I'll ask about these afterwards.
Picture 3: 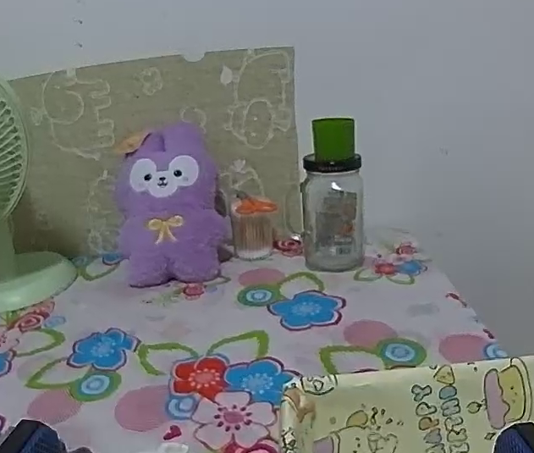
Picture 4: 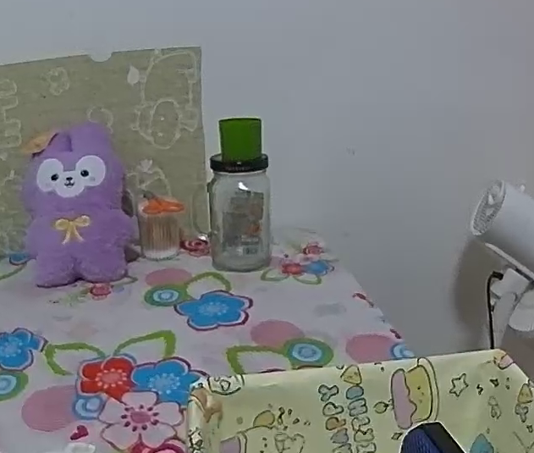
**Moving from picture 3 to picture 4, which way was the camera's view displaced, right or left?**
right

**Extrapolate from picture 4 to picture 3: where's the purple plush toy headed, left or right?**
right

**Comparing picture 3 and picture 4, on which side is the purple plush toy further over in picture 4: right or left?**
left

